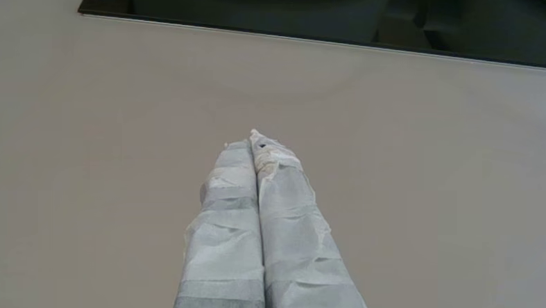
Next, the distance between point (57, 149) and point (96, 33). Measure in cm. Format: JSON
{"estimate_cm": 12.1}

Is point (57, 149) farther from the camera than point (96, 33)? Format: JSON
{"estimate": false}

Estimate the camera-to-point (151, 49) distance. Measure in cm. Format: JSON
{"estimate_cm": 34.7}

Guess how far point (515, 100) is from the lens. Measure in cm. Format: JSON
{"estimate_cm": 36.6}

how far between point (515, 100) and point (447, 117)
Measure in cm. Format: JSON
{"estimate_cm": 6.4}

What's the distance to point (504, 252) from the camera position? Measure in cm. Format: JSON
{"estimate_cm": 27.6}

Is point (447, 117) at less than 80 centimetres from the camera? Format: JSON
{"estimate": true}

